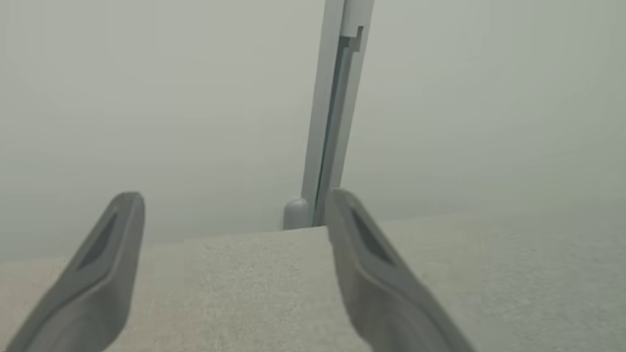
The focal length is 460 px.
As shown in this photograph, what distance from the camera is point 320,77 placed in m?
0.658

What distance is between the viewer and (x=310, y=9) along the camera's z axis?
1.990ft

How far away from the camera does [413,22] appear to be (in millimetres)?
683

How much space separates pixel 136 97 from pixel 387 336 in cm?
53.9

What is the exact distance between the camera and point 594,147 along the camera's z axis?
0.939 metres

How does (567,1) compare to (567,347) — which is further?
(567,1)

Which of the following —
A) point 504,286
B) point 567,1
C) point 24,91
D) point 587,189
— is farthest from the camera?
point 587,189

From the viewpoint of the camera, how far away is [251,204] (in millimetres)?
691

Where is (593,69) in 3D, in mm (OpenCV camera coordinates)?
(483, -186, 850)

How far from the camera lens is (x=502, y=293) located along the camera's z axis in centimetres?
35.7

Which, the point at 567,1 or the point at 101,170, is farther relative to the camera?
the point at 567,1

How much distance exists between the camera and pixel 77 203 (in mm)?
569

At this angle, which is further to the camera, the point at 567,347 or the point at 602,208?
the point at 602,208

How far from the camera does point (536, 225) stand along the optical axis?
19.32 inches

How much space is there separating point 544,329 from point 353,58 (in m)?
0.448

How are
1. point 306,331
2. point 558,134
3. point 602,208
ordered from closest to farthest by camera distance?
point 306,331 → point 602,208 → point 558,134

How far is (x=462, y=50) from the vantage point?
2.405 feet

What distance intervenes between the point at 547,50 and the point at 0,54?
80.6cm

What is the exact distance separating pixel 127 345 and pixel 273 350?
8.6 centimetres

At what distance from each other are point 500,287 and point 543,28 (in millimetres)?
566

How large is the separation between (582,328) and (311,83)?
0.436 meters

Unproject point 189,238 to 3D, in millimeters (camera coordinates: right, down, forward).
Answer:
(-184, 93, 663)

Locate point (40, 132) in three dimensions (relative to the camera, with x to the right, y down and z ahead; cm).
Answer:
(-33.2, -5.4, 51.4)
